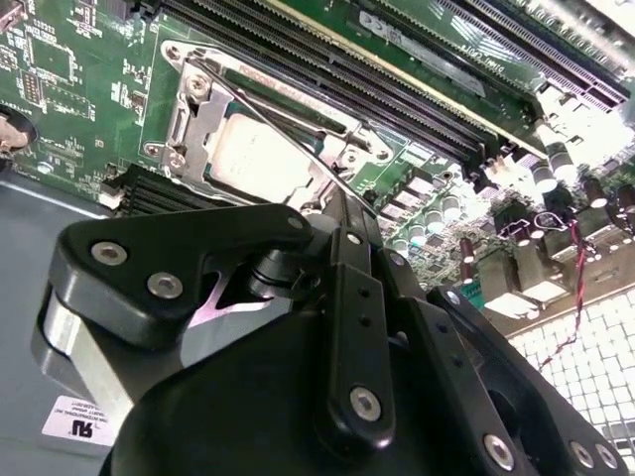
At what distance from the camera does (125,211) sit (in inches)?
8.26

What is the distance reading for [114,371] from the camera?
0.214ft

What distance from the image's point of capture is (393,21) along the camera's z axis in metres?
0.125

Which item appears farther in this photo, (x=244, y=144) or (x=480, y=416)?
(x=244, y=144)

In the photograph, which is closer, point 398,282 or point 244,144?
point 398,282

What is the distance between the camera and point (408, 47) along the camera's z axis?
120 mm

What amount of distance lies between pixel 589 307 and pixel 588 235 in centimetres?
3.5

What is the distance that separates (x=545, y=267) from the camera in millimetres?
192

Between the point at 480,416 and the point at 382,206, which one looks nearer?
the point at 480,416

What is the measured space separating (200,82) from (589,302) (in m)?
0.199

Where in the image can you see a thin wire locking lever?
(261, 115)

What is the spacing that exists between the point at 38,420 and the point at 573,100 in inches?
9.92

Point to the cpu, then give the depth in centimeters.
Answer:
(260, 159), 17.5 centimeters

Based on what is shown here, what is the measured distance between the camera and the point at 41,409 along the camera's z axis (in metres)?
0.171

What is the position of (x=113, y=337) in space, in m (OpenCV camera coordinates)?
(-0.036, 0.018, 0.070)

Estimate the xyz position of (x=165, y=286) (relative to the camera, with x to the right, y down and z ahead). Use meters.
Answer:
(-0.028, 0.009, 0.072)

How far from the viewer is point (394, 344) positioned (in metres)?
0.091

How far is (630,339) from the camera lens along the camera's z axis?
0.164 metres

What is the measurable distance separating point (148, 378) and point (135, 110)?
0.142m
